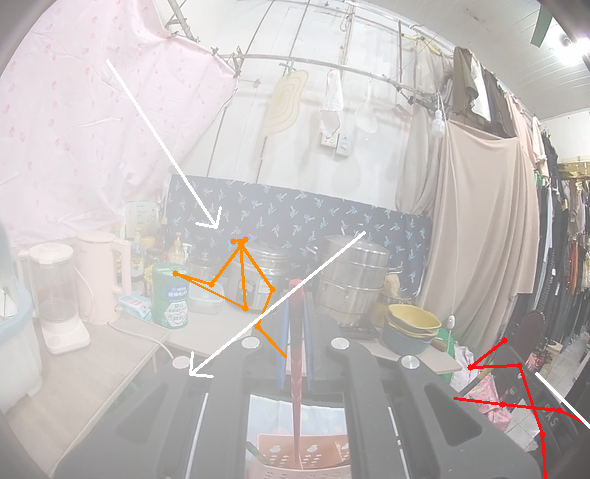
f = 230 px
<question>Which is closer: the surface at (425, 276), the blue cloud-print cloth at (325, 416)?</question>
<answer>blue cloud-print cloth at (325, 416)</answer>
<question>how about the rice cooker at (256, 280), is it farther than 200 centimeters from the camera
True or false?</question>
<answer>False.</answer>
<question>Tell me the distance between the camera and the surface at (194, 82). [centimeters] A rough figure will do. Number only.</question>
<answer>80</answer>
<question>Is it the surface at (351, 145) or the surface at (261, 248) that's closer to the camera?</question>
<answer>surface at (261, 248)</answer>
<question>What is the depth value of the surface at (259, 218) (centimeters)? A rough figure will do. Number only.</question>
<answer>110</answer>
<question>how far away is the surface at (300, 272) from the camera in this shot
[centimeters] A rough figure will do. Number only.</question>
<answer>115</answer>
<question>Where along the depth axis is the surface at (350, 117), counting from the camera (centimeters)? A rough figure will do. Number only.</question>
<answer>117</answer>
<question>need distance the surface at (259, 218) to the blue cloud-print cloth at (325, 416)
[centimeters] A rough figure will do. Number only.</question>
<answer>90</answer>
